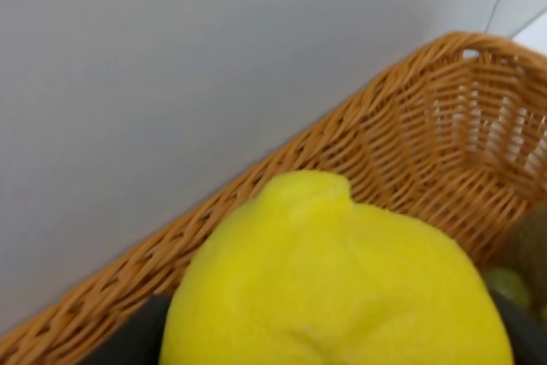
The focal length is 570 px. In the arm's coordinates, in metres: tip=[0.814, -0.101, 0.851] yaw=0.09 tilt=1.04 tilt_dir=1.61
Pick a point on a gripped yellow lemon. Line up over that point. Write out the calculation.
Gripped yellow lemon: pixel (336, 319)
Going straight down, the gripper lands at: (323, 311)
Gap right in the picture ≈ -0.004 m
Gap up in the picture ≈ -0.020 m
Picture right, in the arm's axes = (cos(yaw), sin(yaw)) = (cos(0.09), sin(0.09)) = (0.996, 0.090)
Picture up, in the arm's axes = (-sin(yaw), cos(yaw)) = (-0.090, 0.996)
Move = gap right × picture right + gap up × picture up = -0.004 × (0.996, 0.090) + (-0.020) × (-0.090, 0.996) = (-0.002, -0.020) m
Goal = tip + move = (0.814, -0.101) + (-0.002, -0.020) = (0.812, -0.121) m
Distance to move = √((-0.002)² + (-0.020)²) = 0.02010 m
Lined up to begin with (within 0.02 m)? 0.02010 ≥ 0.02, so no
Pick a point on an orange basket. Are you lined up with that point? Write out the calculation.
Orange basket: pixel (415, 130)
Going straight down, the gripper lands at: (323, 311)
Gap right in the picture ≈ 0.053 m
Gap up in the picture ≈ 0.124 m
Picture right, in the arm's axes = (cos(yaw), sin(yaw)) = (cos(0.09), sin(0.09)) = (0.996, 0.090)
Picture up, in the arm's axes = (-sin(yaw), cos(yaw)) = (-0.090, 0.996)
Move = gap right × picture right + gap up × picture up = 0.053 × (0.996, 0.090) + 0.124 × (-0.090, 0.996) = (0.042, 0.128) m
Goal = tip + move = (0.814, -0.101) + (0.042, 0.128) = (0.856, 0.027) m
Distance to move = √(0.042² + 0.128²) = 0.135 m
Lined up (within 0.02 m)? 0.135 ≥ 0.02, so no
